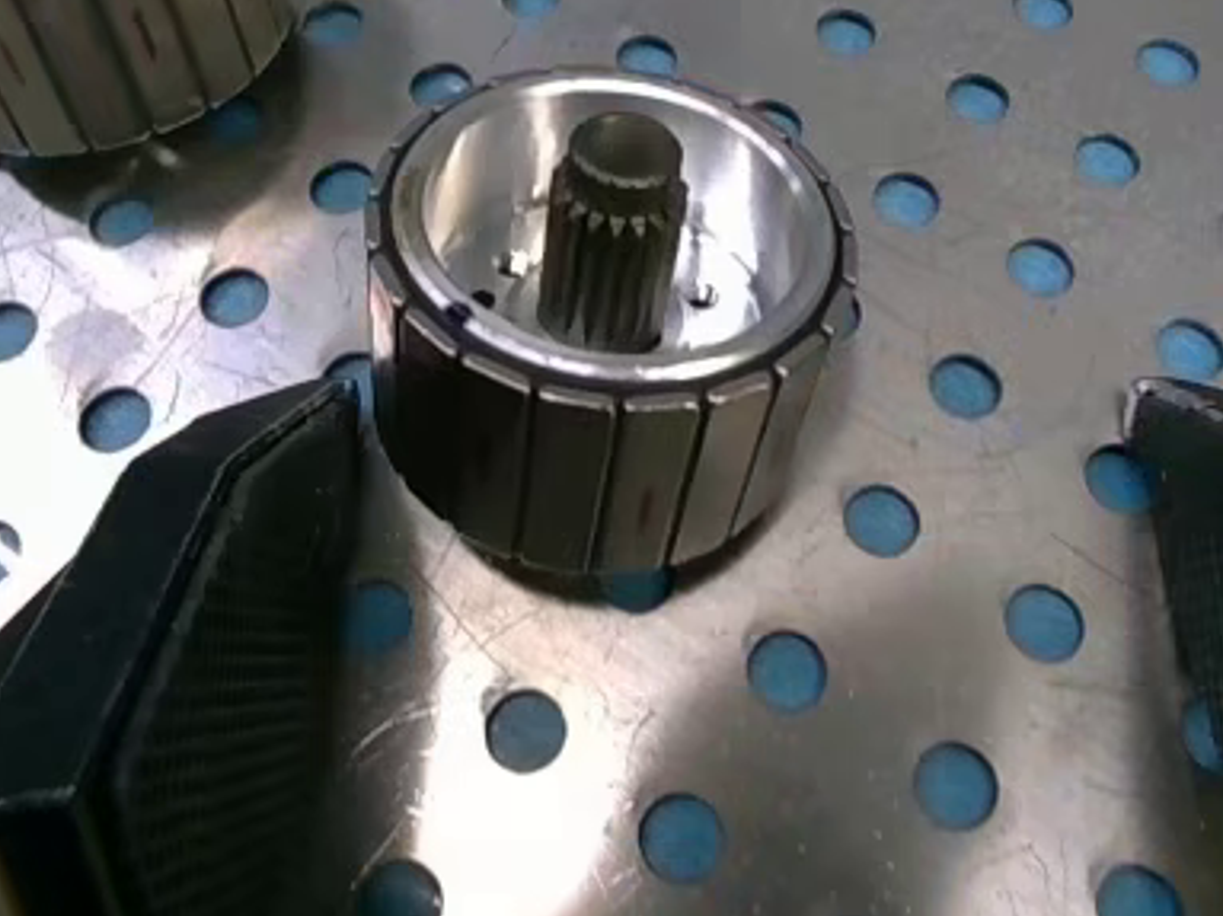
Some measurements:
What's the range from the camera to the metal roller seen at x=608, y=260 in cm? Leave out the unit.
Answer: 8.7
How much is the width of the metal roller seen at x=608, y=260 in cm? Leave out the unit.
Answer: 3.4
